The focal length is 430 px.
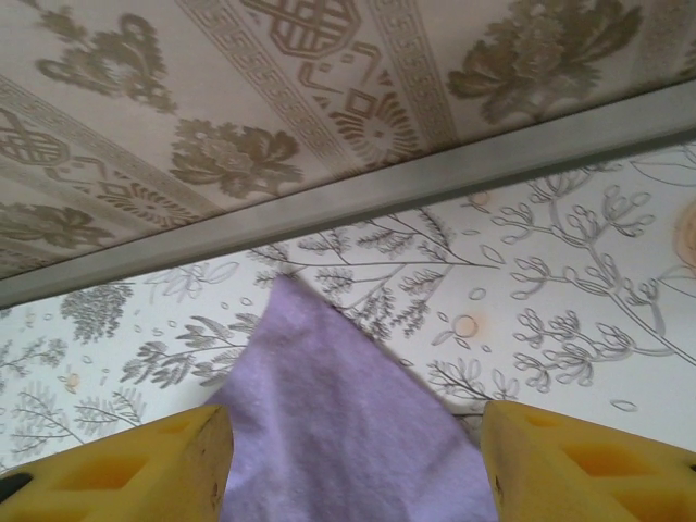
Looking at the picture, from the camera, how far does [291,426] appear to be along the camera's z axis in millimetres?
184

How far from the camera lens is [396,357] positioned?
0.579 ft

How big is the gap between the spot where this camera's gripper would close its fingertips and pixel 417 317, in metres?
0.09

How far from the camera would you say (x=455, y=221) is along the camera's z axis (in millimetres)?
182

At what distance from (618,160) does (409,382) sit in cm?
12.0

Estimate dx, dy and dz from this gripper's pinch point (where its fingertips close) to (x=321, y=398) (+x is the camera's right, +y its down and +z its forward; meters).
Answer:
(-0.014, 0.024, 0.090)

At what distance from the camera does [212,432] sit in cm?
8.3

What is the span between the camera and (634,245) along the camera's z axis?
0.15 metres

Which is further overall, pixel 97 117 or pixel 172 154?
pixel 172 154

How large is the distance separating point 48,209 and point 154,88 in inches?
5.13

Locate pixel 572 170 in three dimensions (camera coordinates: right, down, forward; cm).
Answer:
(8.9, -3.6, 17.0)

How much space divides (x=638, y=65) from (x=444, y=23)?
0.09m

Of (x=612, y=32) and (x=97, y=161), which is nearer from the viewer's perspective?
(x=612, y=32)

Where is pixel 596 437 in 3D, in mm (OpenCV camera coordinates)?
(42, 30, 72)

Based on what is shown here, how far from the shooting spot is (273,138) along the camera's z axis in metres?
0.19

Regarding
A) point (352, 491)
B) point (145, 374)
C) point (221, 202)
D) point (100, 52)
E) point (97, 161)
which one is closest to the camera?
point (100, 52)

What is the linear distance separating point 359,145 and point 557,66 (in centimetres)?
8.9

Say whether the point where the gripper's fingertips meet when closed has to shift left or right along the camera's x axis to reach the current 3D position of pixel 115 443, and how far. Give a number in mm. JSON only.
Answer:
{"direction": "left", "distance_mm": 42}

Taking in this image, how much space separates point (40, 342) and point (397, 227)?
238mm

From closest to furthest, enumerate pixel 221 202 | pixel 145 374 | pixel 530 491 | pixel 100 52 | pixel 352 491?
1. pixel 530 491
2. pixel 100 52
3. pixel 352 491
4. pixel 145 374
5. pixel 221 202

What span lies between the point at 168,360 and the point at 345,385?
0.10 metres

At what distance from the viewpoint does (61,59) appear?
0.14 metres

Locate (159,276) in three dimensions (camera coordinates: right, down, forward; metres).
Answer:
(-0.108, 0.009, 0.239)

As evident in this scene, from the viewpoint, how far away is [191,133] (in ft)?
0.61

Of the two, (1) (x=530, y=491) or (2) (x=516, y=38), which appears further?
(2) (x=516, y=38)

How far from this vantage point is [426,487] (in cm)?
15.8

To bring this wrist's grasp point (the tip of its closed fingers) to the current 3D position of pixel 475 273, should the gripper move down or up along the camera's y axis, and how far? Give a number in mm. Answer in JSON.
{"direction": "up", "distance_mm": 30}
